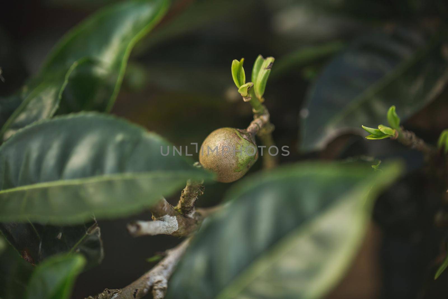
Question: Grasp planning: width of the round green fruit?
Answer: For the round green fruit, the width is 1.5 cm.

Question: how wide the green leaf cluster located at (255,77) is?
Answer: Side to side, the width of the green leaf cluster located at (255,77) is about 1.3 cm.

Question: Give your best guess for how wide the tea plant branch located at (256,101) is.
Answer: The span of the tea plant branch located at (256,101) from edge to edge is 0.6 cm.

